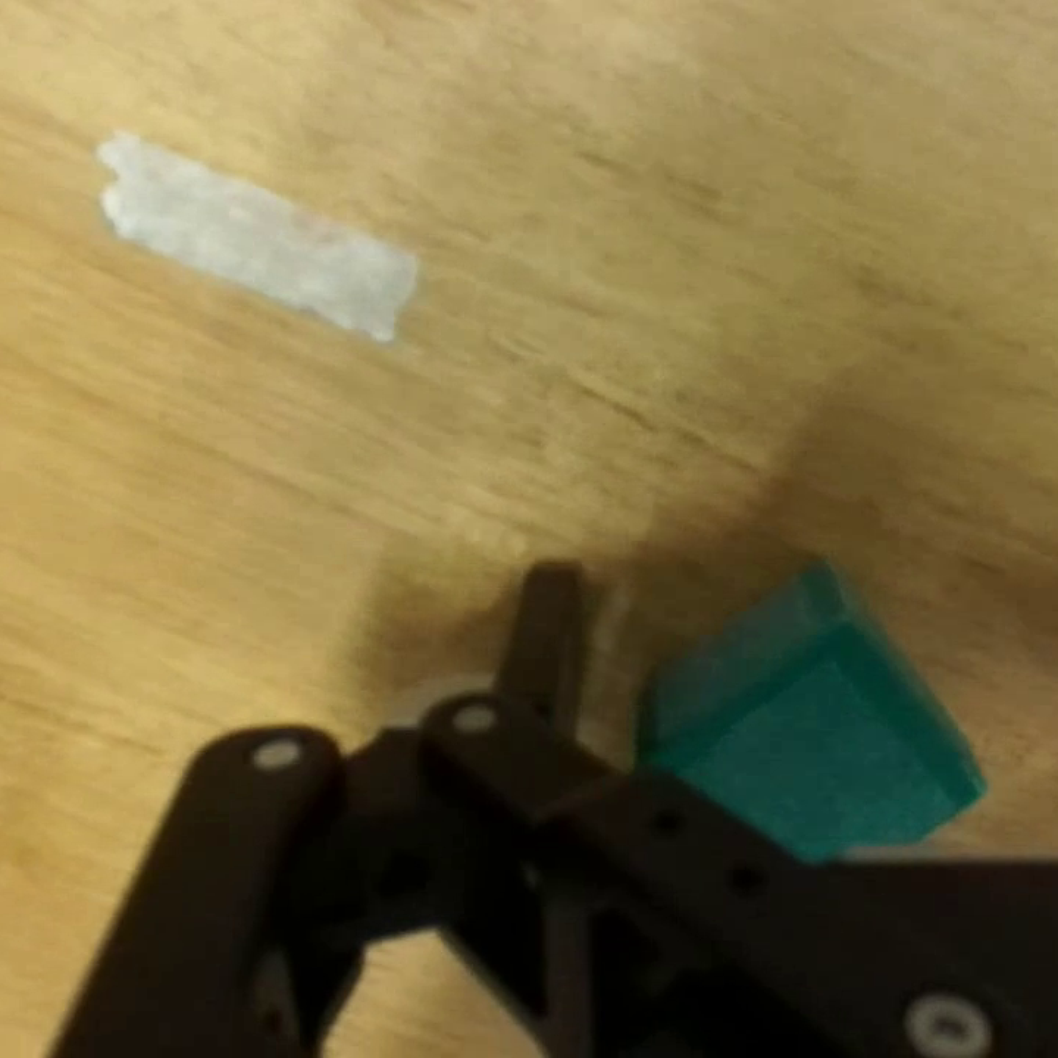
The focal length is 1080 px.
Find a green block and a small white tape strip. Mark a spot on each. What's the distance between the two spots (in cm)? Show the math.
Green block: pixel (797, 722), depth ~ 13.6 cm
Small white tape strip: pixel (196, 215), depth ~ 14.0 cm
Gap across the image ~ 10.1 cm
Depth gap = 14.0 - 13.6 = 0.4 cm
Distance = sqrt(gap across the image**2 + depth gap**2) = sqrt(10.1**2 + 0.4**2) = 10.1 cm
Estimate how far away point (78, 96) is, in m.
0.135
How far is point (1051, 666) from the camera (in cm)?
16.0
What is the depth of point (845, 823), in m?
0.141
